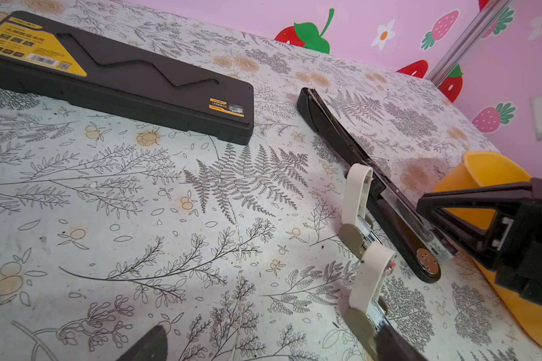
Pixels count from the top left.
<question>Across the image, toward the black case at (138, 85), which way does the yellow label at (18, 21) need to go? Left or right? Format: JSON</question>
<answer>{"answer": "right"}</answer>
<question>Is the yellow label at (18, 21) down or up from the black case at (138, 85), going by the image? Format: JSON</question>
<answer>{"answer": "up"}</answer>
